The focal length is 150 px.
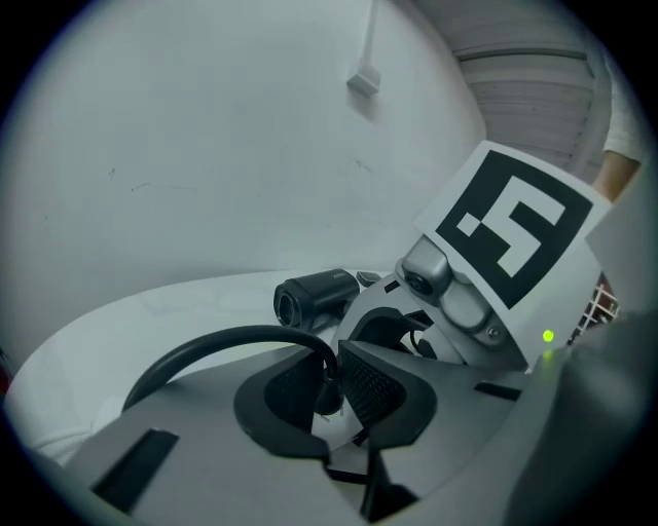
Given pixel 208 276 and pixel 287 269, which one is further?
pixel 287 269

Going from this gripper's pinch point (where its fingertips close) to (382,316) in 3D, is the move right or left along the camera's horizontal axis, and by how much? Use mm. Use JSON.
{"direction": "right", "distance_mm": 34}

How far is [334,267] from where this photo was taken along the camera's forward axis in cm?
48.1

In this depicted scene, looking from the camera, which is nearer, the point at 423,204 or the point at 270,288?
the point at 270,288

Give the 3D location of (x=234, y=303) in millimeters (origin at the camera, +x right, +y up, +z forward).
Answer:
(-152, -63, 224)

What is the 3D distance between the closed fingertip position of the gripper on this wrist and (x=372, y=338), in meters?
0.036

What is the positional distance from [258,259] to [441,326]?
35.8 cm

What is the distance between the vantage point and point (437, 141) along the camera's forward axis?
1.784 ft

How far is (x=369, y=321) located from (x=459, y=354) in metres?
0.069

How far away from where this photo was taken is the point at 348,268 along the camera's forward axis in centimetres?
51.4

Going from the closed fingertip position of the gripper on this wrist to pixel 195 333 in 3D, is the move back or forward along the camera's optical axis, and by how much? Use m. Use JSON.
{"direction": "forward", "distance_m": 0.038}

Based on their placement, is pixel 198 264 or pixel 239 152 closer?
pixel 239 152

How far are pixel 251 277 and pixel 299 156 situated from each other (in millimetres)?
291

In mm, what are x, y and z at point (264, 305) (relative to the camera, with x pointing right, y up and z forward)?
(-106, -67, 239)

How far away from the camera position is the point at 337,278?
22.5 centimetres

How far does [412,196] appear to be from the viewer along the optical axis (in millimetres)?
569

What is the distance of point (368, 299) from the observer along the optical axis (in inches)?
5.17

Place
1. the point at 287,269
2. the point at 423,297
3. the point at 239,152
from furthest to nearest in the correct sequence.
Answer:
1. the point at 287,269
2. the point at 239,152
3. the point at 423,297

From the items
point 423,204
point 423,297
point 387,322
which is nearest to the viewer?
point 423,297

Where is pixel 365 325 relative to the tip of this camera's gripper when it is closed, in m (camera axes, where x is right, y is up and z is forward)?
(0.022, 0.003, 0.012)

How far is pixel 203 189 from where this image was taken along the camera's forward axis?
23.1 centimetres

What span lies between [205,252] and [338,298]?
289 millimetres

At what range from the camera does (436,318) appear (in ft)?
0.260

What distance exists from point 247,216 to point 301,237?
14.0 cm

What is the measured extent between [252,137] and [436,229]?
0.359 m

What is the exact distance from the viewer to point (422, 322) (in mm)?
94

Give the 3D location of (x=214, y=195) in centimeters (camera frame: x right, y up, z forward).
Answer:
(-22.4, 13.5, 24.8)
